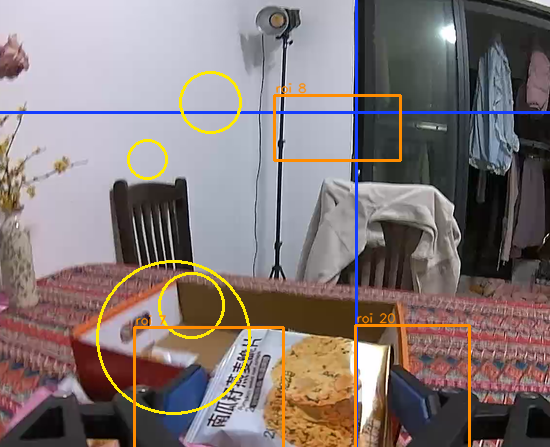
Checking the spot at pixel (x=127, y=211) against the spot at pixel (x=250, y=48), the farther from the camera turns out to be the spot at pixel (x=250, y=48).
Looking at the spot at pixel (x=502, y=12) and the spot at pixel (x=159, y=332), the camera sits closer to the spot at pixel (x=159, y=332).
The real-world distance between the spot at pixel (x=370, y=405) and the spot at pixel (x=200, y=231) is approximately 1.5 m.
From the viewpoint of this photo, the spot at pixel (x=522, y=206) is 2.7 m away.
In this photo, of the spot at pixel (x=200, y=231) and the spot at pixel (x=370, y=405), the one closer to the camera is the spot at pixel (x=370, y=405).
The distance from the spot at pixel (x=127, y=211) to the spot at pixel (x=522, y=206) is 3.2 m.
